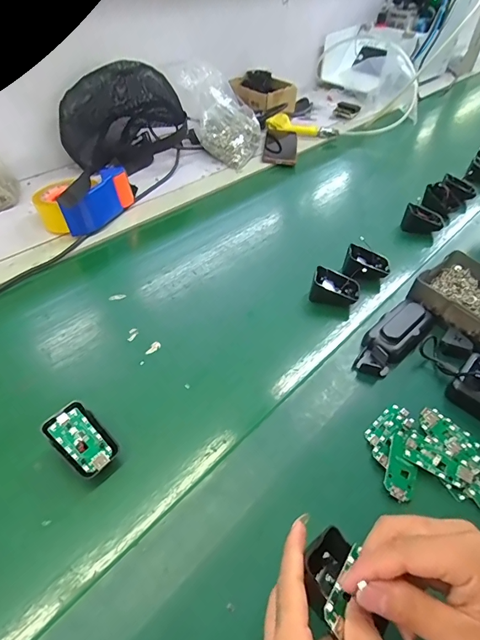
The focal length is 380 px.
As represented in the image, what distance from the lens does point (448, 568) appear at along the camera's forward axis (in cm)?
21.7

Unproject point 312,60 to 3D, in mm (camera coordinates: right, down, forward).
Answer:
(225, -813, 1203)

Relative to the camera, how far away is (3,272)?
1.823ft

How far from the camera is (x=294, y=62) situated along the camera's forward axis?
122.7 cm

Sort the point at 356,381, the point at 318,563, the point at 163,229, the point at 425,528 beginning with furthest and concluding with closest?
the point at 163,229 → the point at 356,381 → the point at 318,563 → the point at 425,528

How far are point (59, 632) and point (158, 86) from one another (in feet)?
2.781

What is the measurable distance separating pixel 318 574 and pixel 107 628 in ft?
0.530

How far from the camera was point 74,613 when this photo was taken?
28.7 centimetres

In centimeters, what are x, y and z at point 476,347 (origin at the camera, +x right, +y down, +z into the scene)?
(30.1, 3.5, 48.9)

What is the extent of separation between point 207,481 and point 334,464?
5.05 inches

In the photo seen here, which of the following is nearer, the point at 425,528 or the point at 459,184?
the point at 425,528

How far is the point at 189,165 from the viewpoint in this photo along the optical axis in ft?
2.723

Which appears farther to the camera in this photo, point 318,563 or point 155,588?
point 155,588

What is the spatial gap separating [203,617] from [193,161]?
796 millimetres

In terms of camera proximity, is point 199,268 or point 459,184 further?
point 459,184

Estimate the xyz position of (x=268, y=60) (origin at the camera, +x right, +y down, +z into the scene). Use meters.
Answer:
(0.096, -0.863, 1.277)

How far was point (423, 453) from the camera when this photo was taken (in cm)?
38.8

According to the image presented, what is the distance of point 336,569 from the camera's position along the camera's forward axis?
273 millimetres

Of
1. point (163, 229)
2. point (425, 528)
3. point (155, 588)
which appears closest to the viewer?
point (425, 528)

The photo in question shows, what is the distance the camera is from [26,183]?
0.758 meters

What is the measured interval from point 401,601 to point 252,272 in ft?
1.488

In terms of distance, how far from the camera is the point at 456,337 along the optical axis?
48.8 cm

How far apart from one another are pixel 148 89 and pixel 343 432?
75.1 centimetres
